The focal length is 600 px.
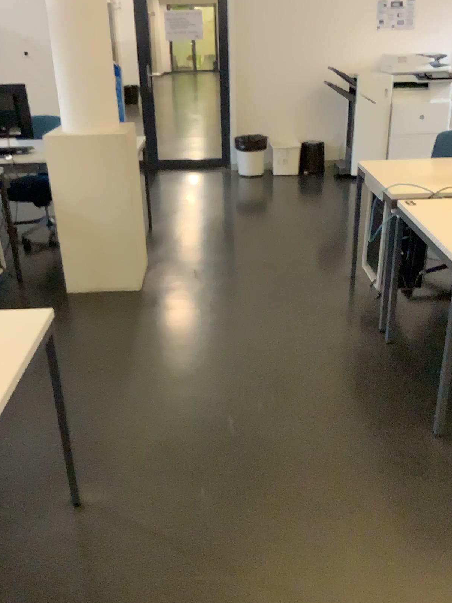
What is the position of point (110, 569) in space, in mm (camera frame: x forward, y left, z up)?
(1796, 345, -800)

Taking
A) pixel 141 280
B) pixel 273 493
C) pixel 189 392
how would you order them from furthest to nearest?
1. pixel 141 280
2. pixel 189 392
3. pixel 273 493

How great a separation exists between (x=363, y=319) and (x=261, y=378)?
83 centimetres

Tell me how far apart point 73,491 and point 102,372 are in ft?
2.67

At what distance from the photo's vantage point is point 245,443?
2.34m

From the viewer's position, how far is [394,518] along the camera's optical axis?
77.0 inches

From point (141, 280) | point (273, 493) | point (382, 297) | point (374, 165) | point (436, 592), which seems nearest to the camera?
point (436, 592)

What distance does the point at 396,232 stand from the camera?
9.25 feet

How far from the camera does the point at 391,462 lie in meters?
2.21

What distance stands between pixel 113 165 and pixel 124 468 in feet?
6.27

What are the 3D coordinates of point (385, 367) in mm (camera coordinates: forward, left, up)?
(2832, -748, -309)

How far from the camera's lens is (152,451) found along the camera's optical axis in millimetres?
2307

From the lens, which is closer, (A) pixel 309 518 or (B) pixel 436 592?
(B) pixel 436 592

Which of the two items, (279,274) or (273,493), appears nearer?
(273,493)

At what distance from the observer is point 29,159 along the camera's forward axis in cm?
422

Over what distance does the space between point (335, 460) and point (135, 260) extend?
1965 millimetres

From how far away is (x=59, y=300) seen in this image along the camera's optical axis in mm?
3658

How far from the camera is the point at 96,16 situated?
3.23 meters

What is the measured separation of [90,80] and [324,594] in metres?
2.84

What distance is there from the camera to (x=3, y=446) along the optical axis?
7.76ft

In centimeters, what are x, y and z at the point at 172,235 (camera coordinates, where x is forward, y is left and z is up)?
(476, 43, 52)

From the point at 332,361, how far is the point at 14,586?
5.56 ft

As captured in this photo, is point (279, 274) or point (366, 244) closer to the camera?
point (366, 244)
